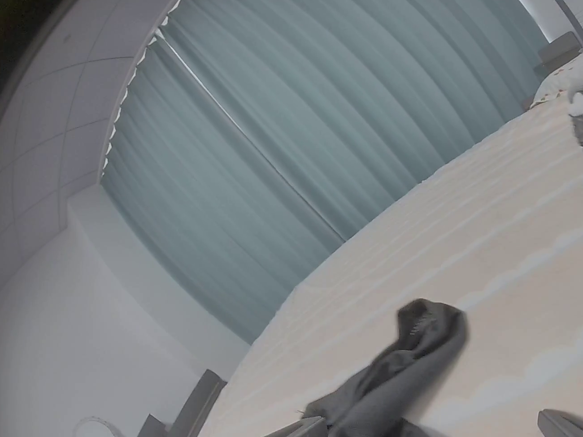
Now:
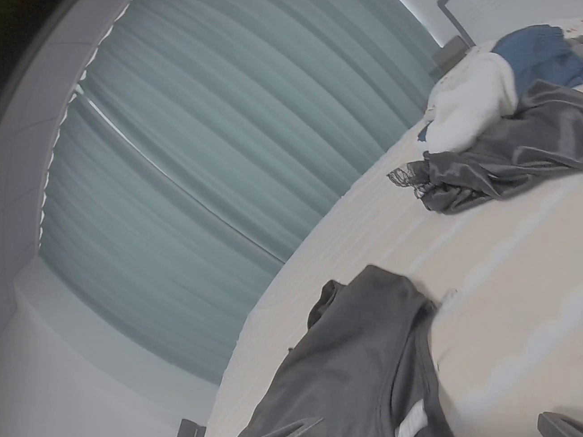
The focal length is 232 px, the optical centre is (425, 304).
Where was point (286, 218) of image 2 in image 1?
[357, 196]
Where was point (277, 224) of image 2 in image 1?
[346, 199]
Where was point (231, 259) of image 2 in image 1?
[291, 226]
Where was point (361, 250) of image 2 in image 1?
[468, 243]
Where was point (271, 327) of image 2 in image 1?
[310, 313]
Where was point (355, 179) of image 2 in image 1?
[438, 168]
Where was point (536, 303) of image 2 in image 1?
out of view
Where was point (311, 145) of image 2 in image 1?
[397, 123]
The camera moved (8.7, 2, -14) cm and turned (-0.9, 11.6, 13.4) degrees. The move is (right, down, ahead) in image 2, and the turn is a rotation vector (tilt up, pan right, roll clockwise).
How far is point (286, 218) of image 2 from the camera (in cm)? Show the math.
Match in image 1: (357, 196)
Lens distortion: too large to triangulate
Depth ≈ 130.0 cm
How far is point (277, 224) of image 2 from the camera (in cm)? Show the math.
Match in image 1: (346, 199)
Lens distortion: too large to triangulate
Depth ≈ 129.7 cm
